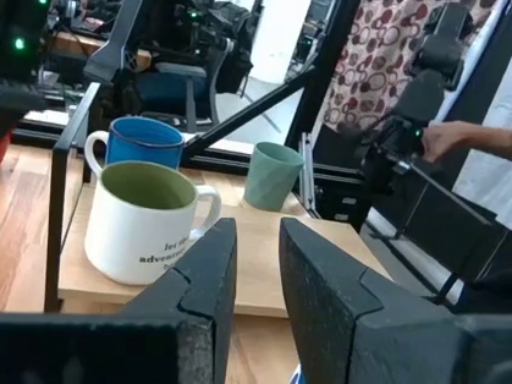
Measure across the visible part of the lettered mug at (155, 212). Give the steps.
Physical size: about 11.9 cm
Opposite edges: (141, 284), (164, 167)
Apparent size = sqrt((164 - 141)^2 + (284 - 167)^2) = 119 px
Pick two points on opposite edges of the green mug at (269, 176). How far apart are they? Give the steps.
Physical size: about 7.6 cm
Opposite edges: (249, 170), (292, 184)
Apparent size = sqrt((292 - 249)^2 + (184 - 170)^2) = 45 px
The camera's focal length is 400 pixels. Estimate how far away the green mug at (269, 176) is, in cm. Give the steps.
Distance = focal length * physical size / apparent size = 400 * 7.6 / 45 = 67.6 cm
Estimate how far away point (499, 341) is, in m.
0.036
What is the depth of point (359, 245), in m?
0.575
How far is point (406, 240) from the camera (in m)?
2.726
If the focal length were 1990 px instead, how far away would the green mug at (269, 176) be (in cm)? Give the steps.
Distance = focal length * physical size / apparent size = 1990 * 7.6 / 45 = 336.1 cm
